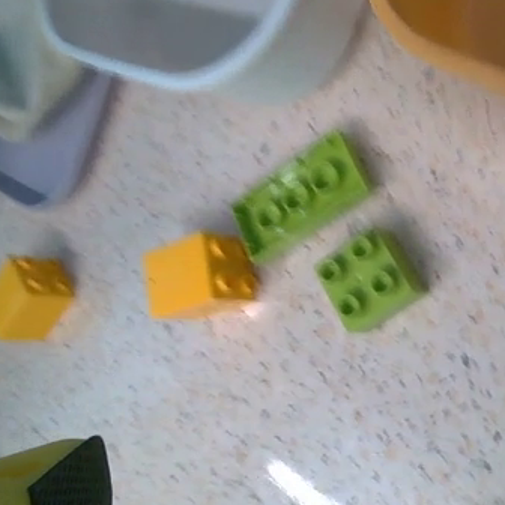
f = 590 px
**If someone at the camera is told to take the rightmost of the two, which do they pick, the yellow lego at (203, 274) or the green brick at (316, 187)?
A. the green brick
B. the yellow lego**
A

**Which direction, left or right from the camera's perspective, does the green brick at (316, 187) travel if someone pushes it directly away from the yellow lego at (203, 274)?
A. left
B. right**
B

